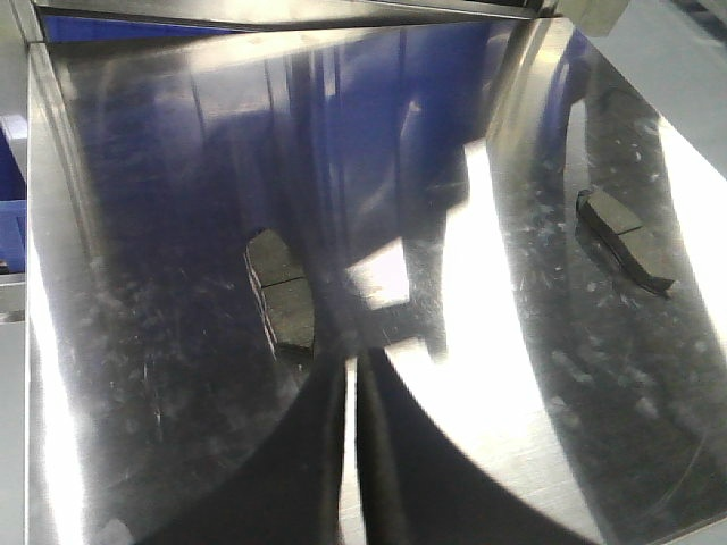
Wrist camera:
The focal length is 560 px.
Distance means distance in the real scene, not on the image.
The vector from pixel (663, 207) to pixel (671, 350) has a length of 158 mm.
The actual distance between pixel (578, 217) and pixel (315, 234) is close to 230 mm.
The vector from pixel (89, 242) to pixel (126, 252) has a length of 28 mm.
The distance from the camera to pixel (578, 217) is 484 mm.
